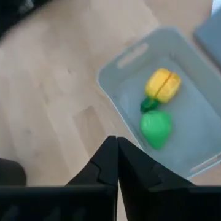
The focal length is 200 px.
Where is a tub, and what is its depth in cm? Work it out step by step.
Pixel: (178, 116)
Edge pixels: (135, 138), (218, 73)
Span in pixels = sqrt((218 - 135)**2 + (138 - 73)**2) = 105 px
Actual span ~ 15.5 cm
Depth = focal length * actual span / span in pixels = 200 * 15.5 / 105 = 29.5 cm
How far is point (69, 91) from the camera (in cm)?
39.9
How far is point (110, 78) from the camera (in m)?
0.334
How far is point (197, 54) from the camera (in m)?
0.287
